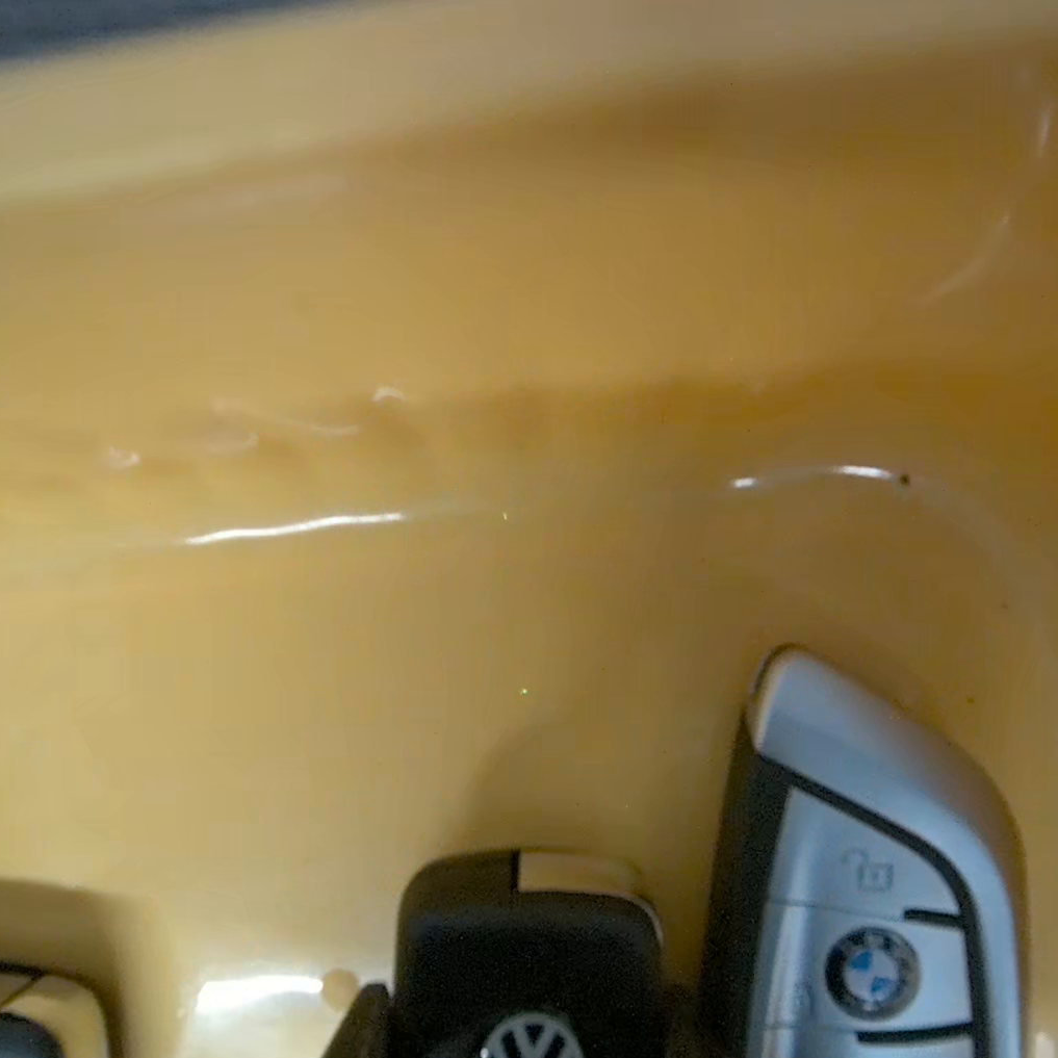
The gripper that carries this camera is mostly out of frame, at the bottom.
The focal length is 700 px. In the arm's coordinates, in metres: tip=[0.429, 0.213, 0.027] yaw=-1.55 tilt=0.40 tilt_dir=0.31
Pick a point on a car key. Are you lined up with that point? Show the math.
Car key: pixel (534, 943)
Going straight down, the gripper lands at: (550, 1018)
Offset right in the image ≈ 0.000 m
Offset up in the image ≈ 0.019 m
Image right, in the arm's axes = (cos(yaw), sin(yaw)) = (cos(-1.55), sin(-1.55)) = (0.021, -1.000)
Image up, in the arm's axes = (-sin(yaw), cos(yaw)) = (1.000, 0.021)
Move = offset right × image right + offset up × image up = 0.000 × (0.021, -1.000) + 0.019 × (1.000, 0.021) = (0.019, 0.000) m
Target = tip + move = (0.429, 0.213) + (0.019, 0.000) = (0.448, 0.213) m
Length of the move = √(0.019² + 0.000²) = 0.019 m
Lined up (within 0.02 m)? 0.019 < 0.02, so yes
